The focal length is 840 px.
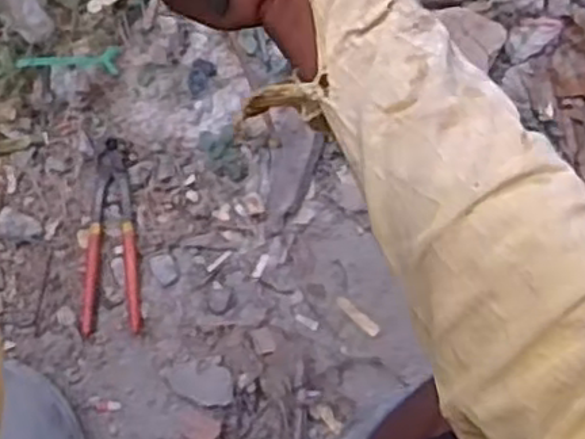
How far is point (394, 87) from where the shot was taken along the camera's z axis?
0.36 meters

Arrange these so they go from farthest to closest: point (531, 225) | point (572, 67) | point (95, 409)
point (572, 67) > point (95, 409) > point (531, 225)

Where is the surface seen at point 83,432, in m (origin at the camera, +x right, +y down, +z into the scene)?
(-0.220, 0.225, 0.876)

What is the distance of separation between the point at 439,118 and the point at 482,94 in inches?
1.06

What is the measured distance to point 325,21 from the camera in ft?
1.24

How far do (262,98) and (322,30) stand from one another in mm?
56

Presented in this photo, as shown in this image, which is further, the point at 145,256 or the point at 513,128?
the point at 145,256

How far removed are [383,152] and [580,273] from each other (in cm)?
9.5

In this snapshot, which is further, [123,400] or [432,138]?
[123,400]

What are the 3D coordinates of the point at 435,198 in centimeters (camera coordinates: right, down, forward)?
(5.9, -0.9, 35.3)

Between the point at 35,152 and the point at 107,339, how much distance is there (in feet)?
0.74

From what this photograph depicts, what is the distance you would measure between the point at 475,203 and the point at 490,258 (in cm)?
2.3

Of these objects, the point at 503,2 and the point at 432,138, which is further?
the point at 503,2

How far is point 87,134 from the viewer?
3.076 ft

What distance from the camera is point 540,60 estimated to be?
41.35 inches

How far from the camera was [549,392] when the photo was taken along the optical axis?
331 mm

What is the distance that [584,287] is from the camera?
0.33 metres

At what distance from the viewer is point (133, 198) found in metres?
0.94

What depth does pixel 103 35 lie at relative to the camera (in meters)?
0.95

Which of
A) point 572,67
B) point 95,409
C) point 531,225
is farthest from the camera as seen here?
point 572,67

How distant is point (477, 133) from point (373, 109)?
46 millimetres

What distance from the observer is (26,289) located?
2.938ft

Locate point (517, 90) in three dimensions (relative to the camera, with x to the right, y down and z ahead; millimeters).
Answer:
(280, -161, 1060)
